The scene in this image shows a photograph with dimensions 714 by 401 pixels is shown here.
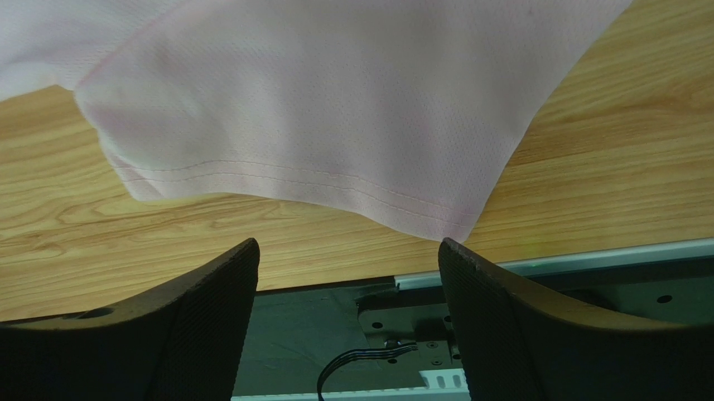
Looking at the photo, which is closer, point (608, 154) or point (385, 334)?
point (608, 154)

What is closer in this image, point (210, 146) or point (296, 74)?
point (296, 74)

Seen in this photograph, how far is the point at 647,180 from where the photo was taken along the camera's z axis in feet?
0.472

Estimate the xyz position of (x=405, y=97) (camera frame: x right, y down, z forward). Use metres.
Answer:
(0.019, -0.037, 0.131)

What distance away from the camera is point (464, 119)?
0.441ft

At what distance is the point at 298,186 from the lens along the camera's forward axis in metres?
0.160

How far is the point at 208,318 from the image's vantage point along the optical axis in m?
0.096

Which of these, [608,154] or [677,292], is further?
[677,292]

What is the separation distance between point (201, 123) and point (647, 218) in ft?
0.636

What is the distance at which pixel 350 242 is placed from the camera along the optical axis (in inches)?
7.08

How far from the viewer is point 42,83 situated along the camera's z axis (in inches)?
5.47

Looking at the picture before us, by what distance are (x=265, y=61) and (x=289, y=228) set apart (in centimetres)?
8.1

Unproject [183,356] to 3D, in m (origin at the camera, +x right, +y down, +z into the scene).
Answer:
(-0.039, 0.036, 0.082)

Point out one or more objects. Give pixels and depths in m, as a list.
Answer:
- sleeve (335, 117): 0.138 m

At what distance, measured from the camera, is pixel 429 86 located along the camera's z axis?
12.8 cm

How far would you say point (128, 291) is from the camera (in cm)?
22.2

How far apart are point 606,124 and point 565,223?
49 millimetres
